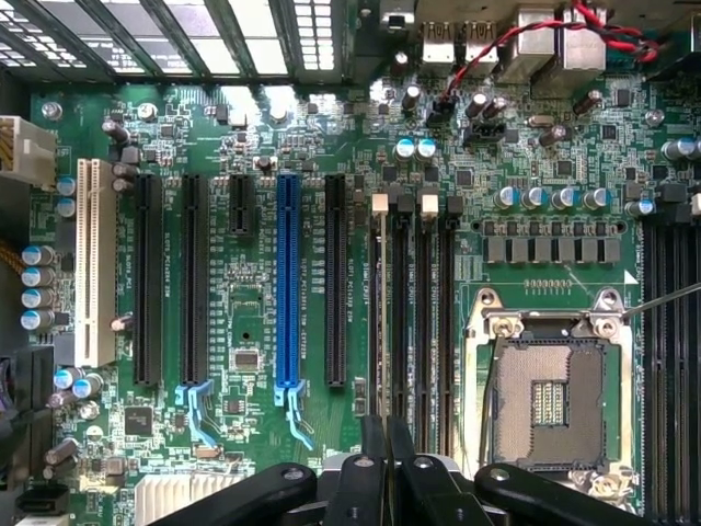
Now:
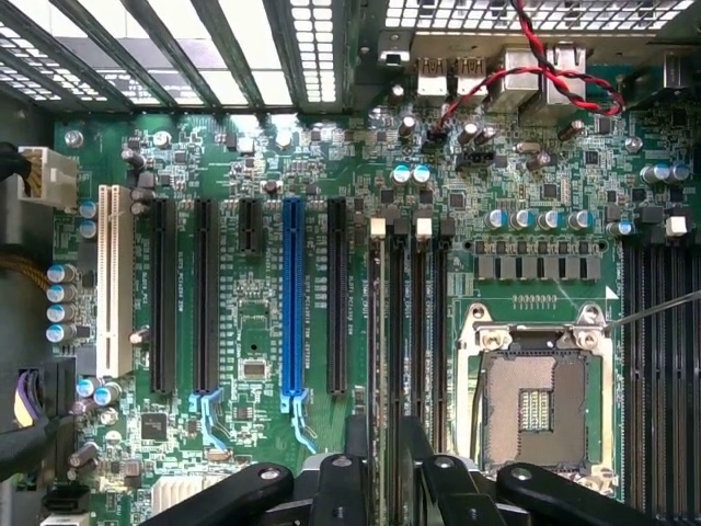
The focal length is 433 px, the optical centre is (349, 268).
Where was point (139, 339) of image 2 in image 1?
[121, 326]
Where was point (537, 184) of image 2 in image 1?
[550, 161]
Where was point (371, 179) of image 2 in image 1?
[373, 154]
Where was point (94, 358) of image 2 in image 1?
[73, 347]
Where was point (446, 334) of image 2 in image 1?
[453, 322]
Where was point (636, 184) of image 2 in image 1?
[657, 161]
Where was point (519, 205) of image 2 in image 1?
[531, 183]
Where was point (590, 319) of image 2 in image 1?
[608, 305]
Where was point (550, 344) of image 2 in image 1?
[565, 332]
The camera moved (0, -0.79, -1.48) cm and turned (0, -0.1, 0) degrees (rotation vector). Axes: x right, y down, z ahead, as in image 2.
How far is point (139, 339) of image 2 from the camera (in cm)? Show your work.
Match in image 1: (121, 326)
Lens distortion: small
Corrected for the turn = (121, 326) rotated by (0, 0.1, 0) degrees = (122, 326)
Parallax in x = 122 − 139 = -17 px
Pixels from centre = 122 − 349 = -227 px
Depth = (focal length × move right − pixels from centre × move ahead) / parallax = (433 × 0 − (-227) × (-1.48)) / (-17) = (0 − 335.96) / (-17) = -335.96 / (-17) = 19.8 cm
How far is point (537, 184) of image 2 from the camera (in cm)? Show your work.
Match in image 1: (550, 161)
Lens distortion: small
Corrected for the turn = (550, 161) rotated by (0, 0.1, 0) degrees = (551, 161)
Parallax in y = 161 − 184 = -23 px
Pixels from centre = 161 − 268 = -107 px
Depth = (focal length × move down − pixels from centre × move ahead) / parallax = (433 × (-0.79) − (-107) × (-1.48)) / (-23) = (-342.07 − 158.36) / (-23) = -500.43 / (-23) = 21.8 cm
